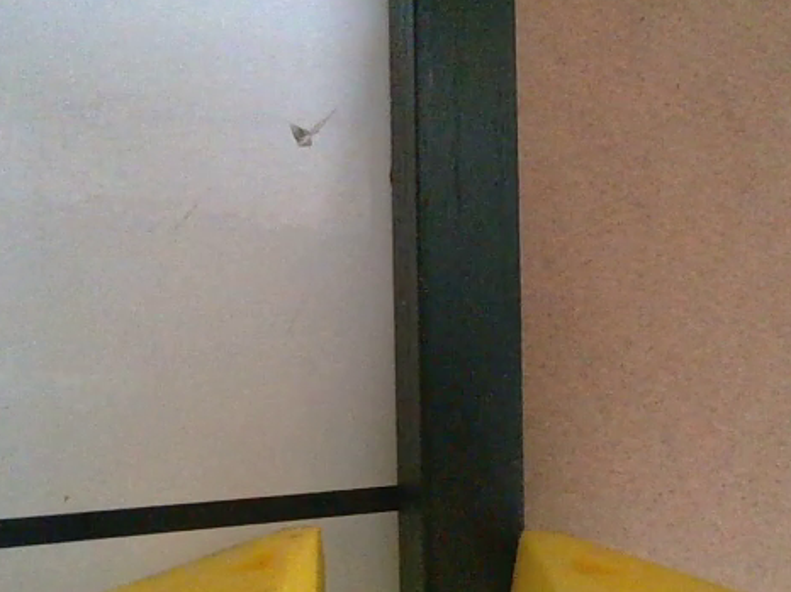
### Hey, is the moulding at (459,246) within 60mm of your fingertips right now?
Yes.

